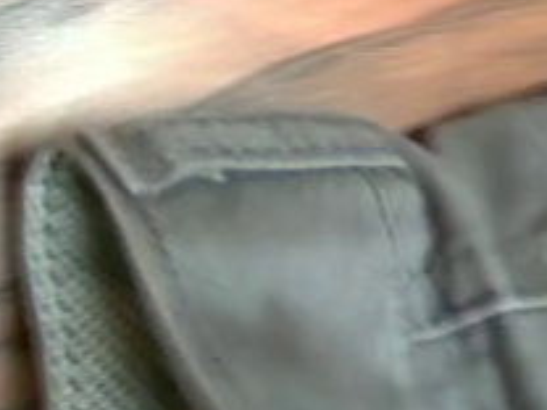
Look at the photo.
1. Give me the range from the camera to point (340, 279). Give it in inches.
5.4 inches
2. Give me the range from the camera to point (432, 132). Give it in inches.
5.9 inches
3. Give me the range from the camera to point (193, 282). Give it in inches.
4.9 inches
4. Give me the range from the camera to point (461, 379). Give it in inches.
6.0 inches
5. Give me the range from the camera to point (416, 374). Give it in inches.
5.8 inches
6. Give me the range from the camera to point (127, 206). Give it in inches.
4.8 inches
